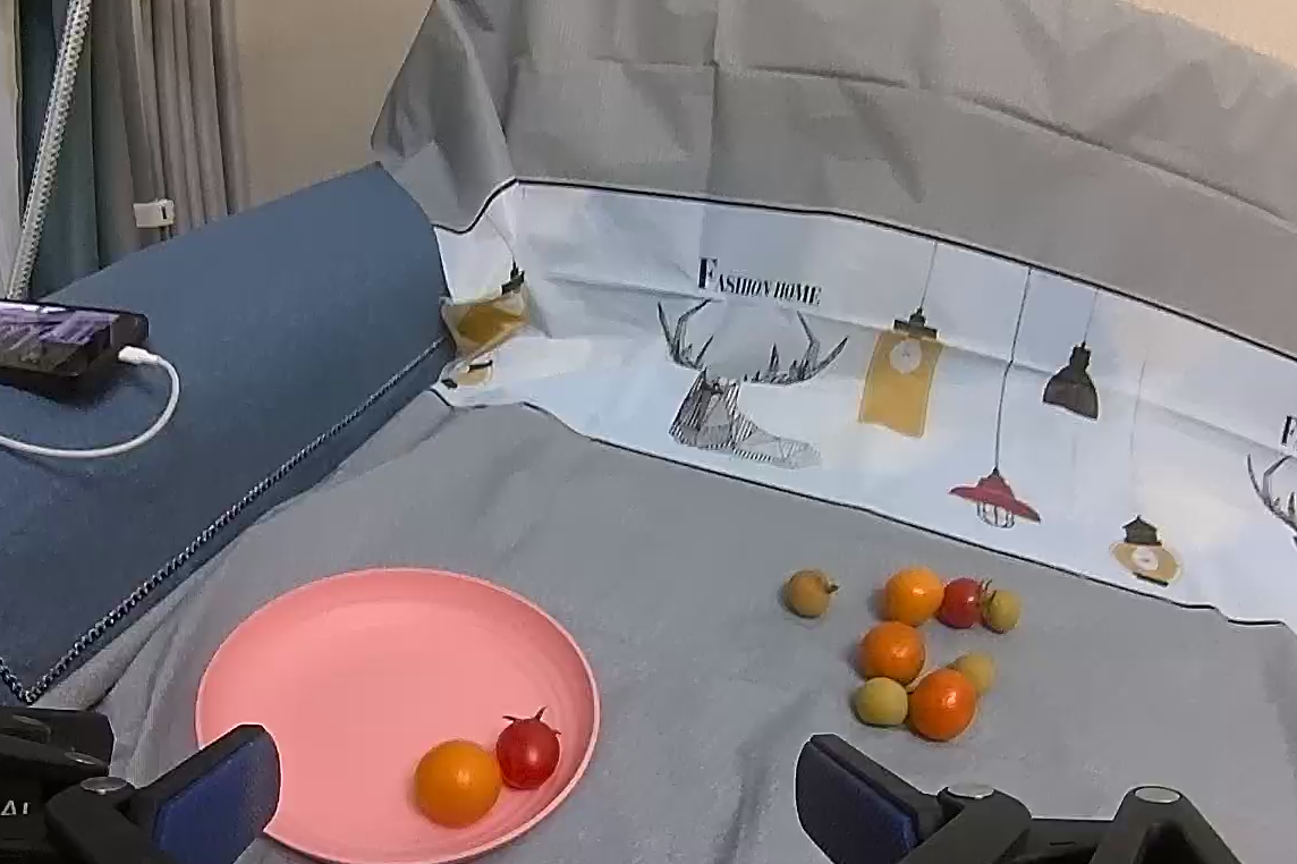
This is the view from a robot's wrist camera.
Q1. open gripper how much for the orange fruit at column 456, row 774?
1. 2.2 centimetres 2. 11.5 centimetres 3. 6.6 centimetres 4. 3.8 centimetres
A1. 4. 3.8 centimetres

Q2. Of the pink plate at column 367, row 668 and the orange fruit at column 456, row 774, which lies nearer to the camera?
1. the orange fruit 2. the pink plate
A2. 1. the orange fruit

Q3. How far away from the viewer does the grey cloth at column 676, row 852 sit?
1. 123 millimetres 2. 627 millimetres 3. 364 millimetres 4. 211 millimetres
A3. 3. 364 millimetres

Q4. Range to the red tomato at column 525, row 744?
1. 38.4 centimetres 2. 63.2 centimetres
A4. 1. 38.4 centimetres

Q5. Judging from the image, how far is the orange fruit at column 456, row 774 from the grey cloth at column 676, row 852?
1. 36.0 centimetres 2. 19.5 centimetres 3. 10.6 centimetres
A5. 3. 10.6 centimetres

